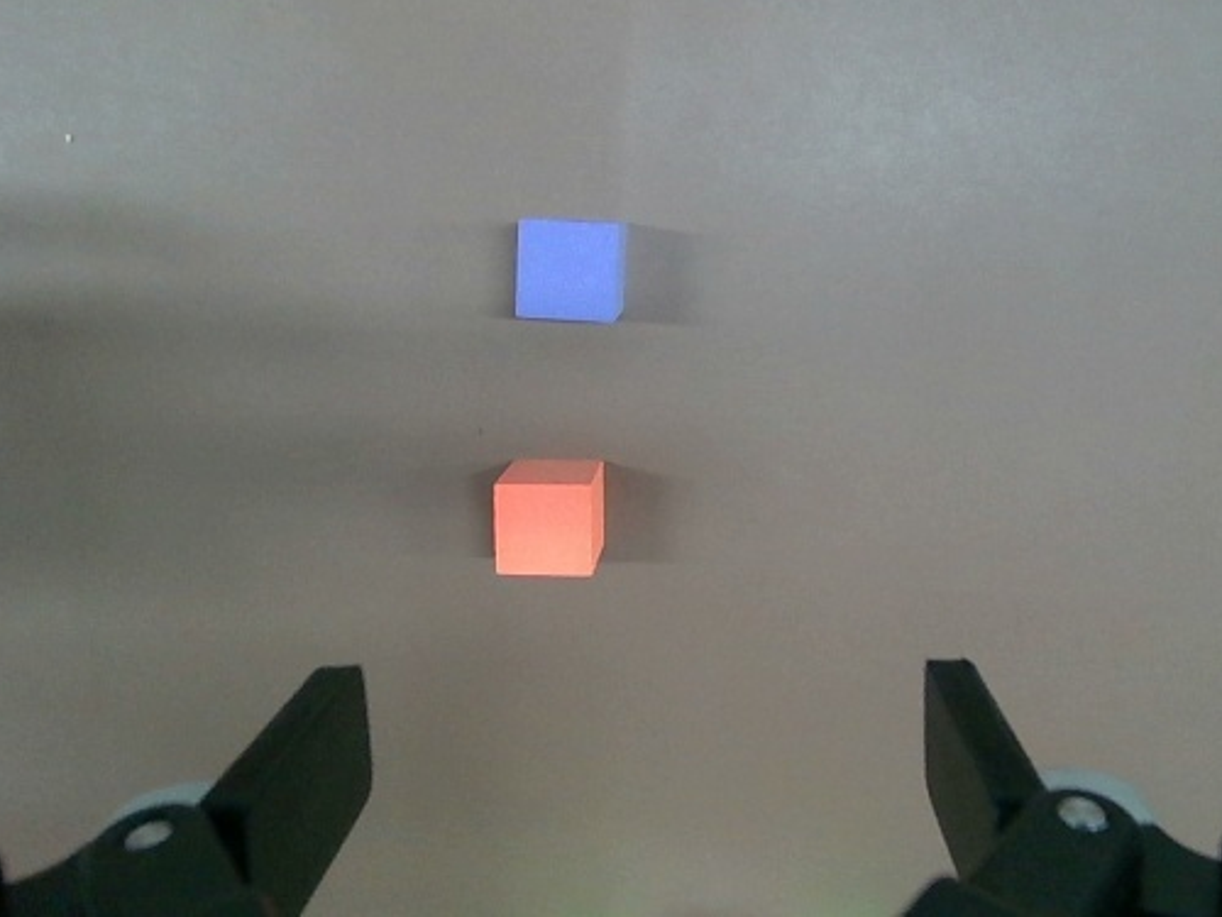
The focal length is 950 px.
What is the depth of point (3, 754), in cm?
69.3
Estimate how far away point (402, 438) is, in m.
0.653
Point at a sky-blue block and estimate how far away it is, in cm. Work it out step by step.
Position in the image: (570, 257)
Opposite edges: (519, 268), (624, 273)
Span in the image = √((624 − 519)² + (273 − 268)²) = 105 px
Real span ≈ 6.4 cm
Depth = focal length × real span / span in the image = 950 × 6.4 / 105 = 57.9 cm
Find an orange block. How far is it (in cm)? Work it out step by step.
Position in the image: (548, 502)
Opposite edges: (549, 460), (549, 575)
Span in the image = 575 − 460 = 115 px
Real span ≈ 7.4 cm
Depth = focal length × real span / span in the image = 950 × 7.4 / 115 = 61.1 cm
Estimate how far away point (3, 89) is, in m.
0.621
